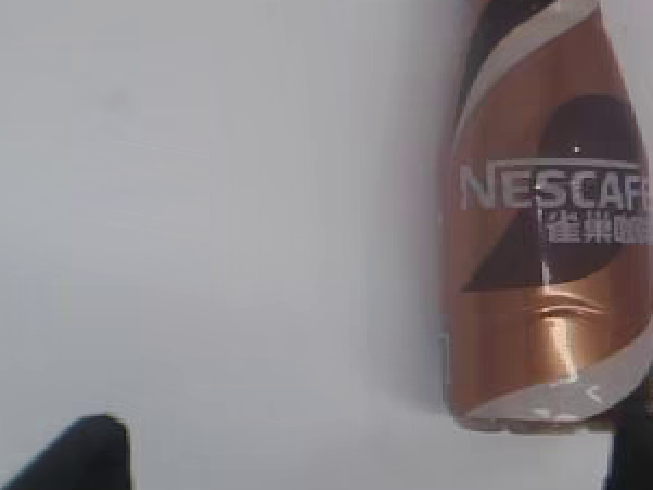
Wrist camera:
<question>How far is the coffee bottle at x=545, y=170 from where the picture was taken? In m, please. Number only.</question>
<answer>0.268</answer>
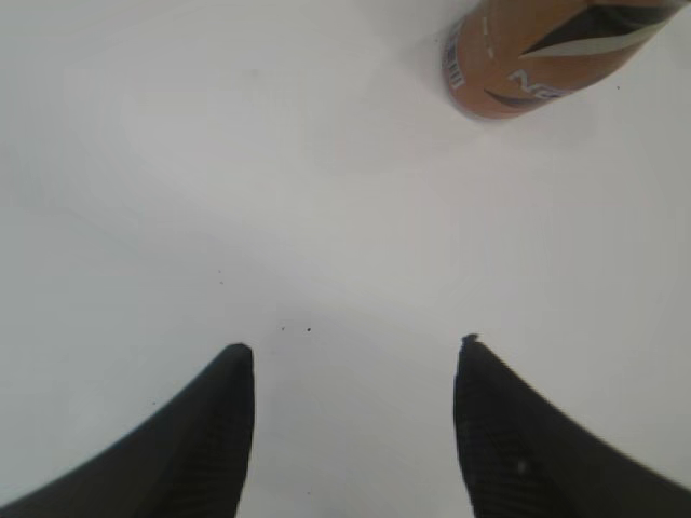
<question>How far is the coffee at x=539, y=55 from where the picture was taken? In m, please. Number only.</question>
<answer>0.196</answer>
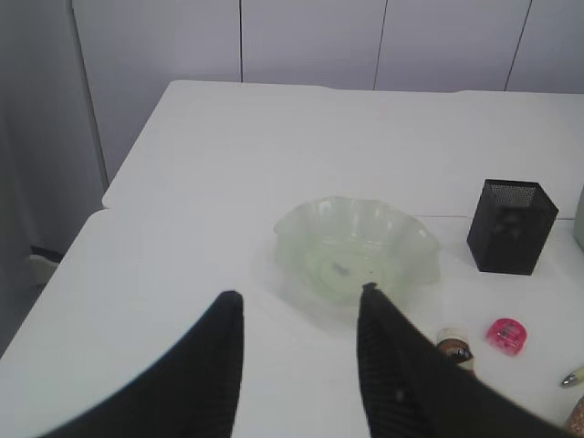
<question>How far is the spot at x=410, y=201 from where the picture was taken? In m, please. Number only.</question>
<answer>0.755</answer>
